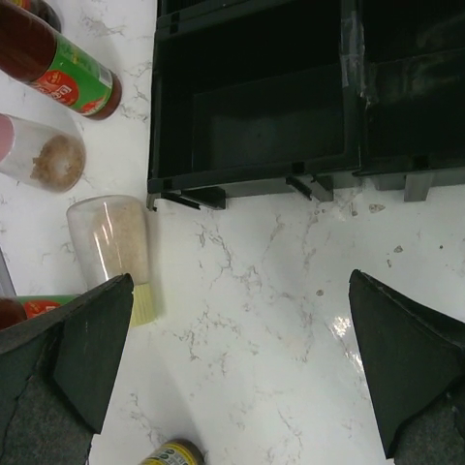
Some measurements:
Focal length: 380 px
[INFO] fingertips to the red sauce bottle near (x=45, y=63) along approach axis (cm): 21.7
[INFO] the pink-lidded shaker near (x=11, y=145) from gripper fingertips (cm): 27.6
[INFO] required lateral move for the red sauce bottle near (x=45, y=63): left
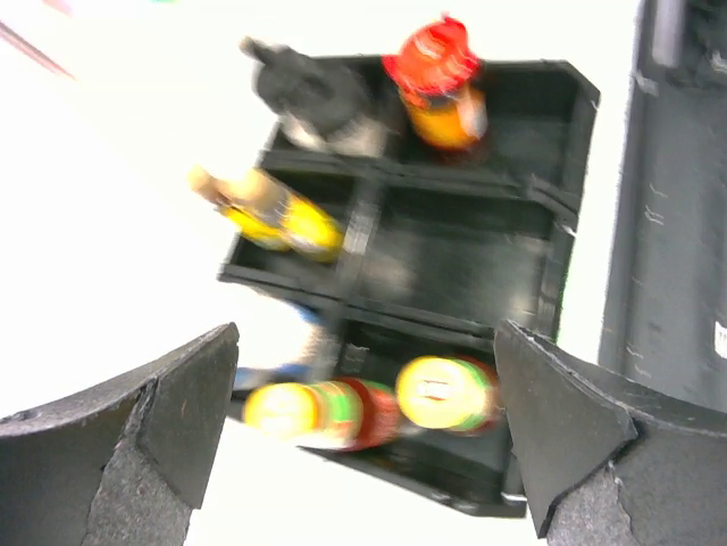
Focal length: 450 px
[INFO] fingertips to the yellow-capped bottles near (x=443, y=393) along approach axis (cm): 1.2
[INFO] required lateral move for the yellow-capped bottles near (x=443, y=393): right
